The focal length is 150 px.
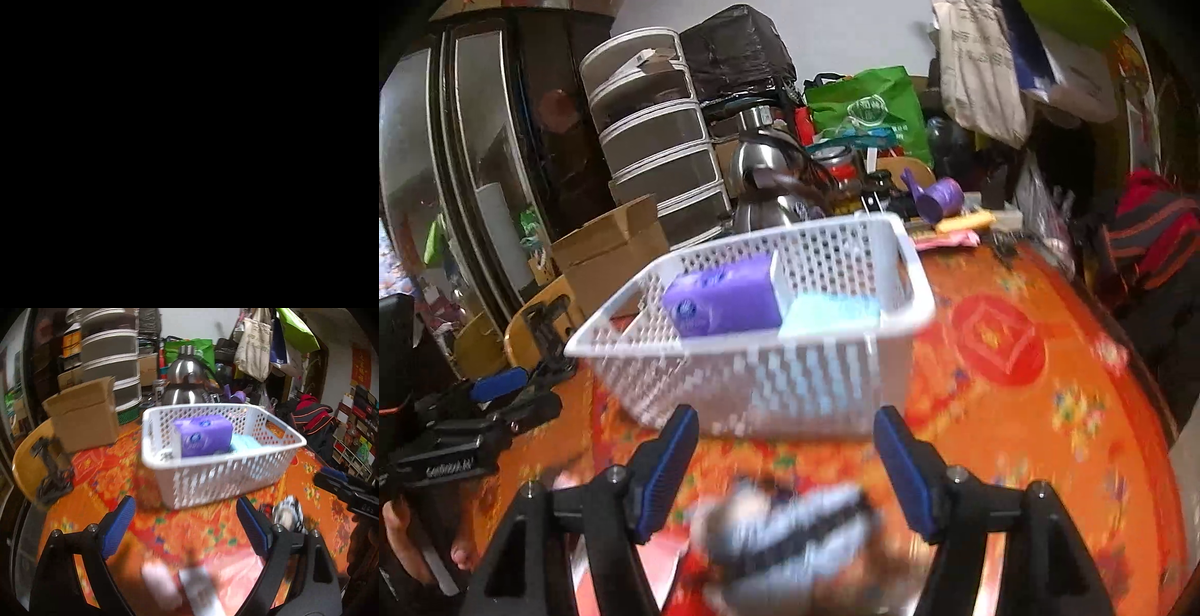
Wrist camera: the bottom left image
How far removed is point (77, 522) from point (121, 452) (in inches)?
9.31

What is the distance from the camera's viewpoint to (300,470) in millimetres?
340

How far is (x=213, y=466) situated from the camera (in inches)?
7.13

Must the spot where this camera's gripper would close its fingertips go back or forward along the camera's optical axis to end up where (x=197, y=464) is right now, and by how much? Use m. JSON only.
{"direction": "forward", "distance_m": 0.043}

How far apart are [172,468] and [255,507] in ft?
0.651

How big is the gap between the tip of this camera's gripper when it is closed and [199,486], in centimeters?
7.8

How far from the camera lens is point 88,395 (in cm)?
30.3

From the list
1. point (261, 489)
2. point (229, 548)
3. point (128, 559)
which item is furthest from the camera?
point (261, 489)

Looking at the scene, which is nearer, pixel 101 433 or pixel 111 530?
pixel 111 530

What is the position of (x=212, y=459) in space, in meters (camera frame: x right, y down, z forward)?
(0.031, 0.002, 0.173)

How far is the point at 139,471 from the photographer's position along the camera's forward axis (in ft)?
1.097

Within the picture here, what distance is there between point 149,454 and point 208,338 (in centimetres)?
149.9

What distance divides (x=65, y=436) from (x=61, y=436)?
0.57 inches

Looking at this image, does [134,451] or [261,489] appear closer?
[261,489]

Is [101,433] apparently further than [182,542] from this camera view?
Yes

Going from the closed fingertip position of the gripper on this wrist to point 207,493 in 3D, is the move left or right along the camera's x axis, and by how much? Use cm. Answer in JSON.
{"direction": "right", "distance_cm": 3.5}

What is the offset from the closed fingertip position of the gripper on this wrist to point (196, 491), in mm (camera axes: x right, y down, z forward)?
(16, 17, 84)

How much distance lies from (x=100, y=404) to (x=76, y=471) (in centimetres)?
19.8

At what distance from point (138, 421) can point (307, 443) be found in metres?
0.898

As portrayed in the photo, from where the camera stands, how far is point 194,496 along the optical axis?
0.225 metres

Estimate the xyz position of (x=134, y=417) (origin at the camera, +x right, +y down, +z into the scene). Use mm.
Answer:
(-216, -167, 566)

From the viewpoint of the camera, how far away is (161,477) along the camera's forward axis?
185 mm

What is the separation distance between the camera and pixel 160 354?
3.066ft

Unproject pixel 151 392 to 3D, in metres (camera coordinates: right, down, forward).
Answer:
(-0.138, -0.264, 0.538)

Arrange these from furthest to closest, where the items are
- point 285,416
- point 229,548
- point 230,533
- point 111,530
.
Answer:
point 285,416
point 230,533
point 229,548
point 111,530

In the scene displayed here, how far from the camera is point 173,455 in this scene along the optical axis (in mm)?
342

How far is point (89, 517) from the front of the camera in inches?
8.79
